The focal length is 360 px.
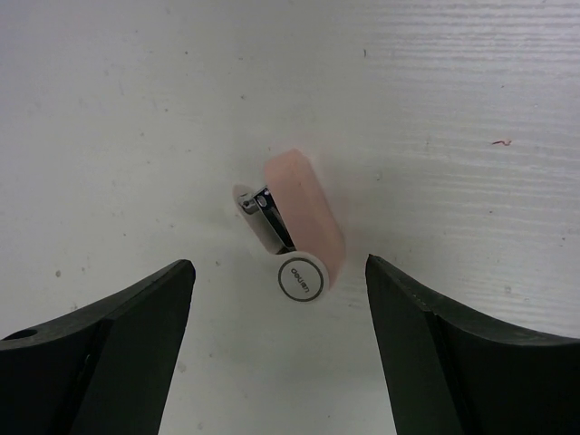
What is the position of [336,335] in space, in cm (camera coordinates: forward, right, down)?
(19.1, 2.4, 6.2)

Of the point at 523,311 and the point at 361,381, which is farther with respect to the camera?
the point at 361,381

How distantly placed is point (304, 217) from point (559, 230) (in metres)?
0.11

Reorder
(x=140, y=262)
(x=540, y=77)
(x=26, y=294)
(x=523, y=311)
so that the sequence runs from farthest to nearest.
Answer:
(x=26, y=294) → (x=140, y=262) → (x=523, y=311) → (x=540, y=77)

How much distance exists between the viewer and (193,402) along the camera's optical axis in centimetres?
23.7

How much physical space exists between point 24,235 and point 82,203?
63 mm

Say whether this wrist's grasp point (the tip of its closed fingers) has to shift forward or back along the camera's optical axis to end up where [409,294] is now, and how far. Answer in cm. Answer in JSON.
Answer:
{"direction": "back", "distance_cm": 5.1}

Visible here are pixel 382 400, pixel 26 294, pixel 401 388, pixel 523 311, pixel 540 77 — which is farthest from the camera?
pixel 26 294

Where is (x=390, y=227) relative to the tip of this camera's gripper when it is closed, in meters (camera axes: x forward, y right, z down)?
(0.019, 0.051, -0.016)

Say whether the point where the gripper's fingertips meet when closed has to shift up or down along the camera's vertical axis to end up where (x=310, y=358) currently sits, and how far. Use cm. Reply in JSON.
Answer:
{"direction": "down", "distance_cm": 5.8}

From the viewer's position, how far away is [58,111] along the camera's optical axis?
8.30 inches

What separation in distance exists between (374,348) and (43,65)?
24.5cm

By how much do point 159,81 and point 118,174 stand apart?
2.39 inches

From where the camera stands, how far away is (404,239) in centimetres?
16.7

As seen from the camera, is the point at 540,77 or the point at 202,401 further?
the point at 202,401

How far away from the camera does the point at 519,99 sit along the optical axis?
14.0 centimetres

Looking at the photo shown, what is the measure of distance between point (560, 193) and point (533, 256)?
28 millimetres

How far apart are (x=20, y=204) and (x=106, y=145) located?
0.295 ft

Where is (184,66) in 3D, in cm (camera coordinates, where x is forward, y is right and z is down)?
(17.9, -5.4, -7.7)

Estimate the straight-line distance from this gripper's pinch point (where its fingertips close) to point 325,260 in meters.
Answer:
0.02

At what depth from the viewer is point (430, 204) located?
160 mm

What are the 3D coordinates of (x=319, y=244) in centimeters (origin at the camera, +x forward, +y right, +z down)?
(15.6, 1.2, 1.0)

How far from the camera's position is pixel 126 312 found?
0.295 ft

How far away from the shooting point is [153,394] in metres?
0.11

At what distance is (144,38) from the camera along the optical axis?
0.18m

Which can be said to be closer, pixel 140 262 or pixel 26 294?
pixel 140 262

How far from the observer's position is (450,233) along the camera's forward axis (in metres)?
0.16
